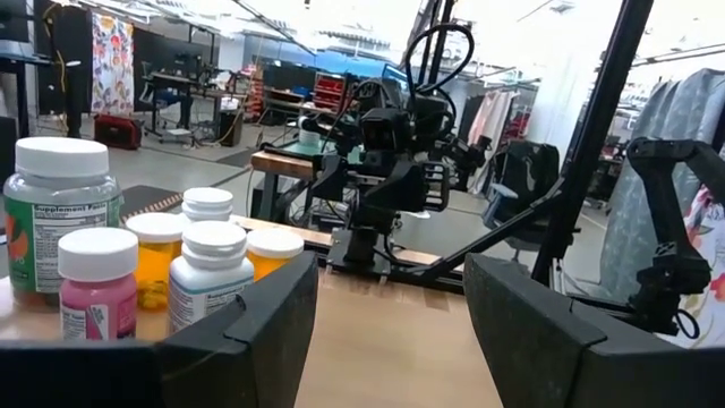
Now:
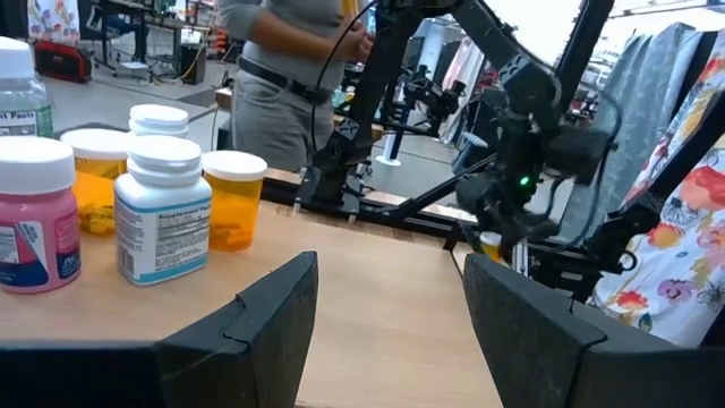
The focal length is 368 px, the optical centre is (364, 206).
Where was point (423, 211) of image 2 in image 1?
[455, 270]
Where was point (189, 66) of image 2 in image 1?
[227, 130]
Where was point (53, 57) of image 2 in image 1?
[110, 128]
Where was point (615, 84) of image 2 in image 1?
[644, 129]
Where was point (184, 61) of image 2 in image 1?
[222, 126]
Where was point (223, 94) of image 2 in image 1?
[258, 157]
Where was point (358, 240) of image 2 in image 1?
[390, 309]
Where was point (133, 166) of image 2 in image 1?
[186, 250]
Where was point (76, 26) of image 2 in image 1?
[131, 100]
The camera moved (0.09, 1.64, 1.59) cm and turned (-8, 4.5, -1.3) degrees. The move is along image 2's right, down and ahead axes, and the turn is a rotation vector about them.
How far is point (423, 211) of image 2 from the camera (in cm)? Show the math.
Match in image 1: (455, 270)
Lens distortion: small
With the camera's turn undone = (455, 270) rotated by (8, -4.5, 1.3) degrees = (423, 219)
Disparity in y = 219 - 211 = 8 px, too small to triangulate
Depth ≈ 77.3 cm
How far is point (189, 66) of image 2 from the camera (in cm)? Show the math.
Match in image 1: (227, 130)
Lens distortion: small
With the camera's turn undone = (227, 130) rotated by (8, -4.5, 1.3) degrees = (189, 67)
Disparity in y = 67 - 66 = 1 px, too small to triangulate
Depth ≈ 488.3 cm
